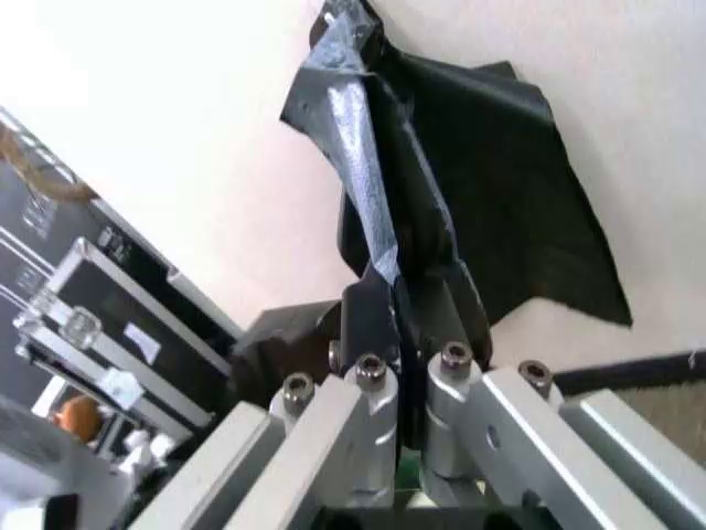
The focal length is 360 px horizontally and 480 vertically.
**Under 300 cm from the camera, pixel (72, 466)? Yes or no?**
yes

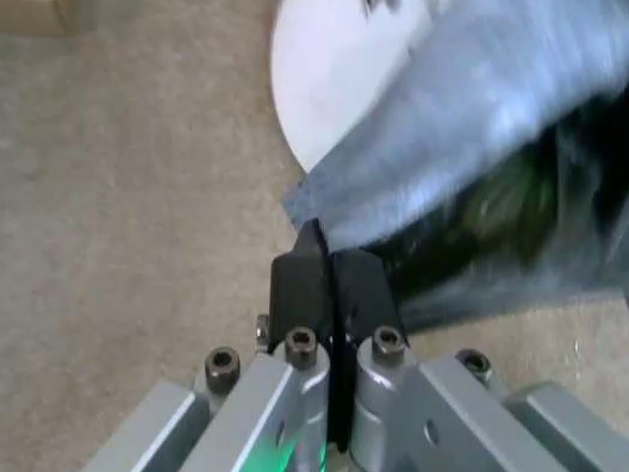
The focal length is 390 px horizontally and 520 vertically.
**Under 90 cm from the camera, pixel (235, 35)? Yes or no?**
yes

